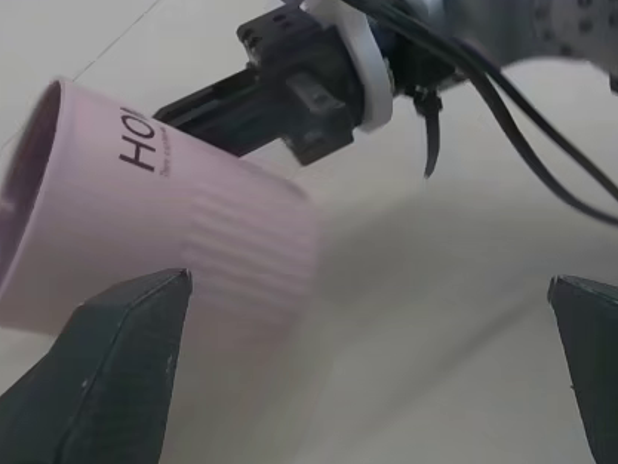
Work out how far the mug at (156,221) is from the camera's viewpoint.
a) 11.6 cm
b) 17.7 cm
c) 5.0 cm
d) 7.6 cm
b)
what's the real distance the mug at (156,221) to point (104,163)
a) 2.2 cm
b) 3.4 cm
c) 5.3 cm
a)
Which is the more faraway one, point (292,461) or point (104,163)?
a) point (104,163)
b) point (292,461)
b)
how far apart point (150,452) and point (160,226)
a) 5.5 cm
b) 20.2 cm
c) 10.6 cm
c)
